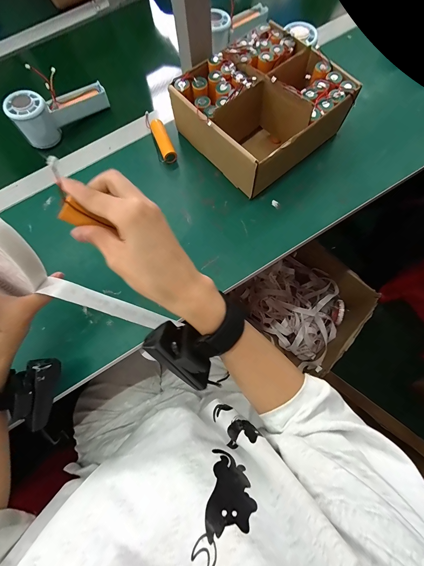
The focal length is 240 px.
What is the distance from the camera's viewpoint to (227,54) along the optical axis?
33.7 centimetres

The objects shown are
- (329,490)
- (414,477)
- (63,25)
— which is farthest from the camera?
(63,25)

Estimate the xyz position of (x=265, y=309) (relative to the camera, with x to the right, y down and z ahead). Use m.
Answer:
(0.173, 0.087, 0.773)

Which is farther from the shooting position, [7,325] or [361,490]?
[7,325]

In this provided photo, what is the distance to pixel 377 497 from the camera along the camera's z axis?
0.152 metres

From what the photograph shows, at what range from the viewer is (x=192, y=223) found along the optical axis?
35.6cm

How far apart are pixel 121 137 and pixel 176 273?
35.2cm

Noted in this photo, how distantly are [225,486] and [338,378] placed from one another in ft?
2.553

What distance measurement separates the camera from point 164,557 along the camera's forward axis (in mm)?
157

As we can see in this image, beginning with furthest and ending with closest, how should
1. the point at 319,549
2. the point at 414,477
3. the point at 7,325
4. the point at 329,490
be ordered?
the point at 7,325 → the point at 414,477 → the point at 329,490 → the point at 319,549

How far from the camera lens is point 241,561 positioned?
136mm

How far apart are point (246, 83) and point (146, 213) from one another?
0.270 meters

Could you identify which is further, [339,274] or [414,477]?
[339,274]

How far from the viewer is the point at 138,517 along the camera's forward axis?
182 millimetres

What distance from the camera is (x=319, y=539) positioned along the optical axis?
0.456 ft

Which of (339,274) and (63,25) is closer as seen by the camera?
(63,25)

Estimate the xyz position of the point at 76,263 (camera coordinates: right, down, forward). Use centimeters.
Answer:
(-26.5, -3.9, 46.6)

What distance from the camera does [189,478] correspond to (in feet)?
0.630

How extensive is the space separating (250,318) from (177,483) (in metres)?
0.630

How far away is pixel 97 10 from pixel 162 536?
0.849 meters

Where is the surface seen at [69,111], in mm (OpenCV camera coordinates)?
(-237, -285, 398)

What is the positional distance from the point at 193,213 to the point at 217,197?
0.144 feet

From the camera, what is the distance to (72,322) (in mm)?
327
